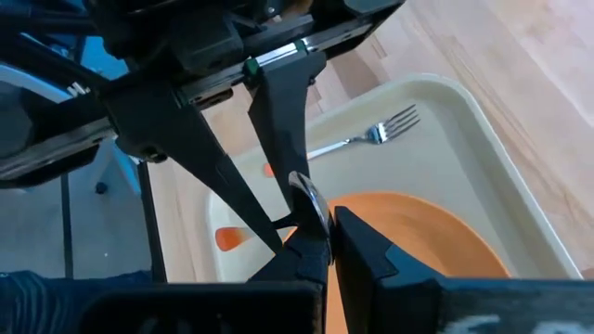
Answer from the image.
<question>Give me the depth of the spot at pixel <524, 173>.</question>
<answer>Maybe 30.0 cm.</answer>
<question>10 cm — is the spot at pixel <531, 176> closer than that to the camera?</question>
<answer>no</answer>
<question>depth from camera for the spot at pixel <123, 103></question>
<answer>Estimated at 10.8 cm.</answer>
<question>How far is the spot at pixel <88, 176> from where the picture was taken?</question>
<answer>About 190.9 cm from the camera.</answer>
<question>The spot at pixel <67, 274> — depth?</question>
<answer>That's 177.0 cm.</answer>
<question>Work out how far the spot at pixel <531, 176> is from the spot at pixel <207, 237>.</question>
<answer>About 39.7 cm, straight-line.</answer>
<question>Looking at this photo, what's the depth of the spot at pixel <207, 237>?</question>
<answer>Close to 42.9 cm.</answer>
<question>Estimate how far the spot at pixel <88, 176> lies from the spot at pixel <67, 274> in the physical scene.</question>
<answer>Looks like 59.3 cm.</answer>
